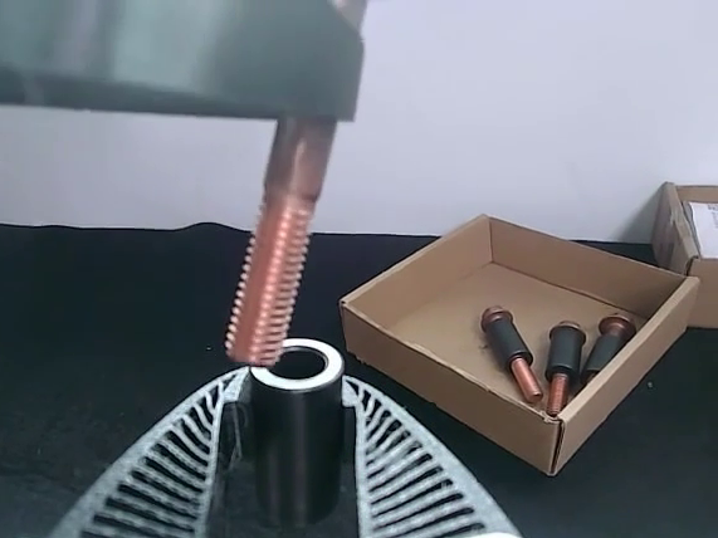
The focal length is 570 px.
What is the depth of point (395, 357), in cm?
33.7
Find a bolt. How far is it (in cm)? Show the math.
Position in the image: (504, 338)
Opposite edges: (500, 361), (527, 347)
Span in the image = √((527 - 500)² + (361 - 347)²) = 30 px
Physical span ≈ 1.8 cm
Depth = focal length × physical span / span in the image = 570 × 1.8 / 30 = 34.2 cm
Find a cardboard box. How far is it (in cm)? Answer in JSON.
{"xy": [411, 321], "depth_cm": 41.0}
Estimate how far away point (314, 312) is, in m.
0.446
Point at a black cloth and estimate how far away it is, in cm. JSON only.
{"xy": [59, 338], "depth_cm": 47.1}
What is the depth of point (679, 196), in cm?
42.7
